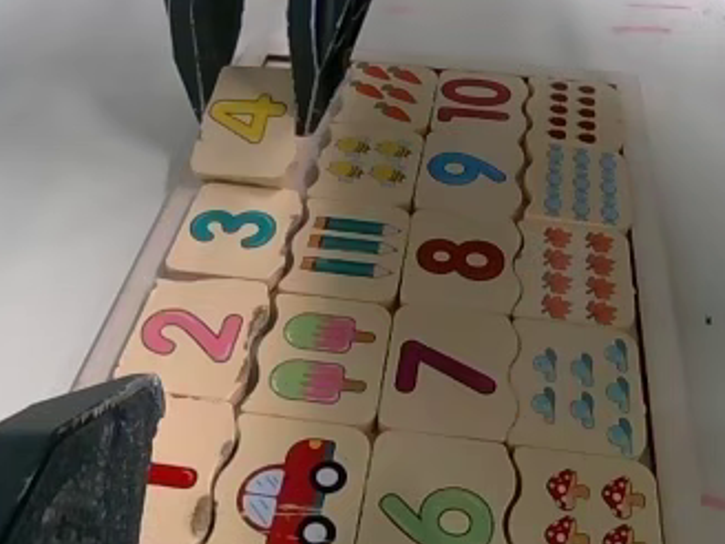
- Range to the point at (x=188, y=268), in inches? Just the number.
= 8.4
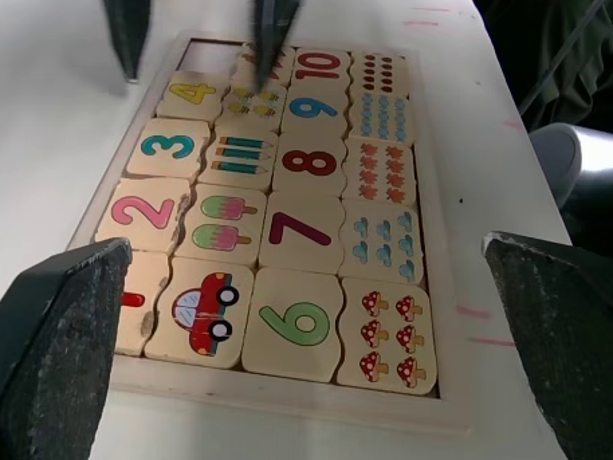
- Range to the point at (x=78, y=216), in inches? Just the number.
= 7.3
